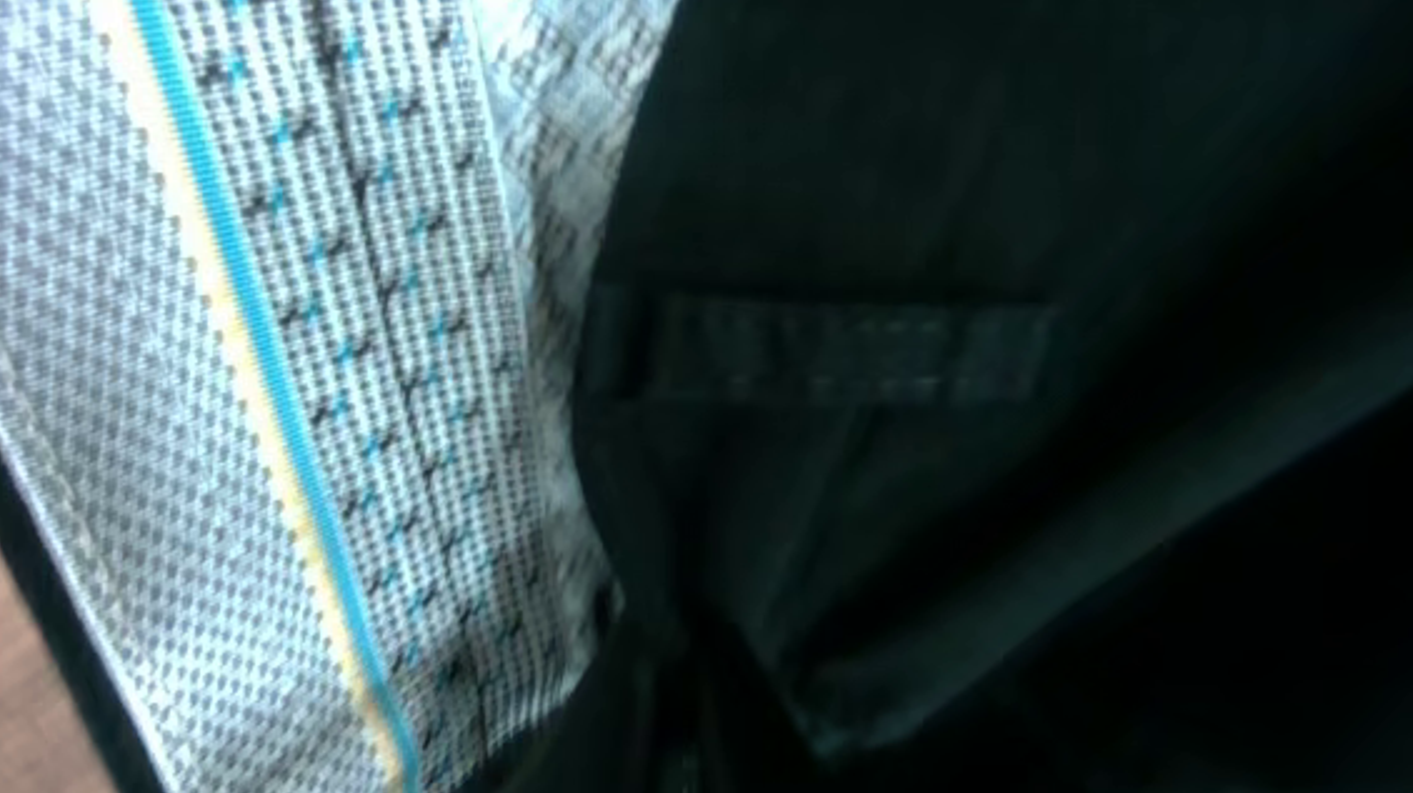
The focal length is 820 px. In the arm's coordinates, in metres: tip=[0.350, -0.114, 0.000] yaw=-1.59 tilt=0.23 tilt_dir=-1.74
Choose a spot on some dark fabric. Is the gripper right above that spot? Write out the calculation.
Dark fabric: at (1109, 116)
Spot straight below the gripper: (646, 532)
Gap right in the image: about 0.069 m
Gap up in the image: about 0.051 m
Image right, in the arm's axes = (cos(yaw), sin(yaw)) = (cos(-1.59), sin(-1.59)) = (-0.019, -1.000)
Image up, in the arm's axes = (-sin(yaw), cos(yaw)) = (1.000, -0.019)
Move = gap right * image right + gap up * image up = 0.069 * (-0.019, -1.000) + 0.051 * (1.000, -0.019) = (0.050, -0.070) m
New position = tip + move = (0.350, -0.114) + (0.050, -0.070) = (0.400, -0.184) m
Distance to move = sqrt(0.050^2 + (-0.070)^2) = 0.086 m
Lined up (within 0.02 m)? 0.086 >= 0.02, so no
